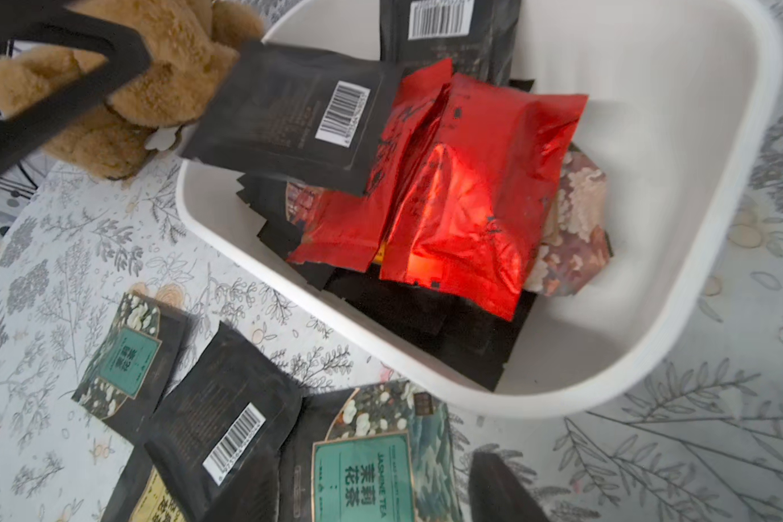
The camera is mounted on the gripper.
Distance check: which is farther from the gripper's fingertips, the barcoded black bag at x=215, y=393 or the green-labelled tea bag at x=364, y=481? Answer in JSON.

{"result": "barcoded black bag"}

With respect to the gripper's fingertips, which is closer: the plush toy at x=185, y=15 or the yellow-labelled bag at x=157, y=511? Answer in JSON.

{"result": "yellow-labelled bag"}

